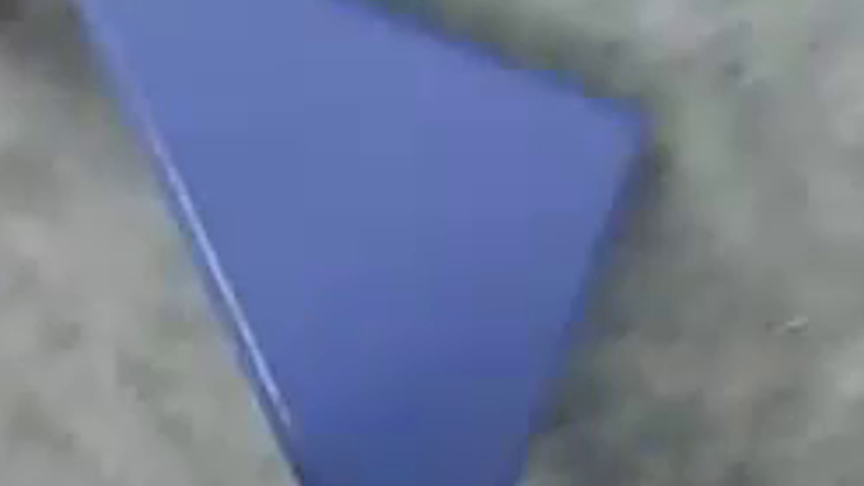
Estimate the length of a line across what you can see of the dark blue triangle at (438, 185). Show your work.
True span ≈ 3.3 cm
Opposite edges: (213, 291), (622, 100)
Span in the image = √((622 - 213)² + (291 - 100)²) = 451 px
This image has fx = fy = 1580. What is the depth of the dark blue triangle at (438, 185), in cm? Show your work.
Distance from the camera = focal length · true span / span in the image = 1580 · 3.3 / 451 = 11.6 cm
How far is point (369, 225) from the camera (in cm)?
11.5
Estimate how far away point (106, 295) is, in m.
0.132
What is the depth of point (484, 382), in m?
0.119
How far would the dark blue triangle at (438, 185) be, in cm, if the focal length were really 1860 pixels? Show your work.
Distance from the camera = focal length · true span / span in the image = 1860 · 3.3 / 451 = 13.6 cm
